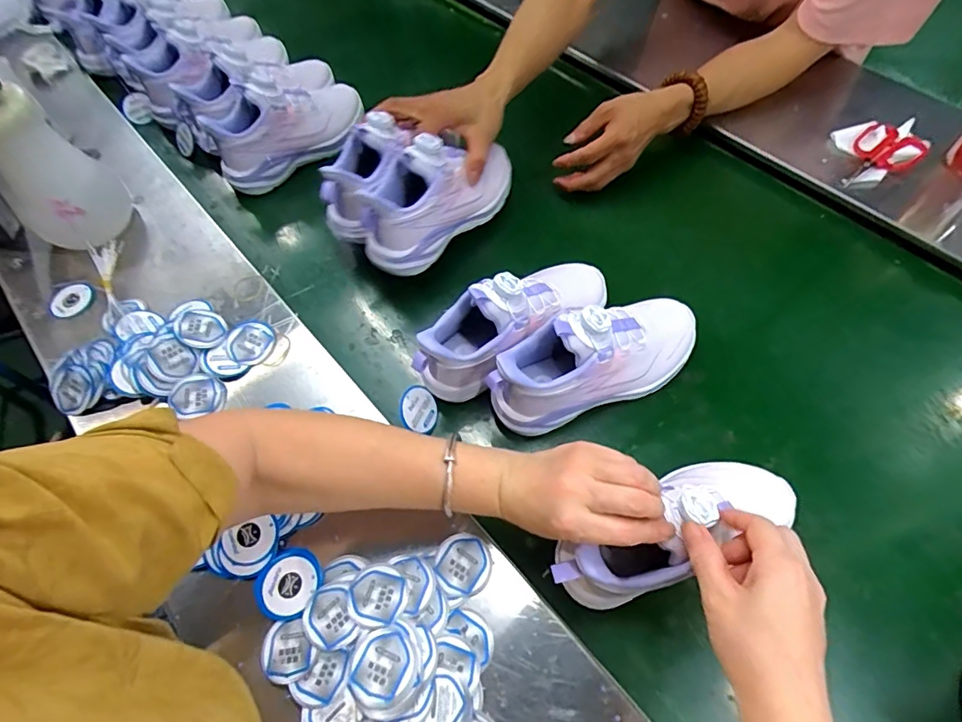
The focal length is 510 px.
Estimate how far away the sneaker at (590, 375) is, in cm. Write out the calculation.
Opposite edges: (490, 398), (695, 321)
Actual size across the line of sight: about 21.0 cm
Size in the image = sqrt((695 - 490)^2 + (398 - 321)^2) = 219 px
Depth = focal length * actual size / size in the image = 510 * 21.0 / 219 = 48.9 cm
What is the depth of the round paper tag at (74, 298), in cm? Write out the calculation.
Opposite edges: (49, 309), (94, 291)
Actual size across the line of sight: about 5.5 cm
Size in the image = sqrt((94 - 49)^2 + (309 - 291)^2) = 48 px
Depth = focal length * actual size / size in the image = 510 * 5.5 / 48 = 58.4 cm
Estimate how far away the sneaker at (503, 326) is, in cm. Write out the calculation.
Opposite edges: (426, 388), (595, 267)
Actual size across the line of sight: about 21.0 cm
Size in the image = sqrt((595 - 426)^2 + (388 - 267)^2) = 208 px
Depth = focal length * actual size / size in the image = 510 * 21.0 / 208 = 51.5 cm
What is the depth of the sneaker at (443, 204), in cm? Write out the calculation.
Opposite edges: (376, 267), (501, 145)
Actual size across the line of sight: about 19.3 cm
Size in the image = sqrt((501 - 376)^2 + (267 - 145)^2) = 175 px
Depth = focal length * actual size / size in the image = 510 * 19.3 / 175 = 56.2 cm
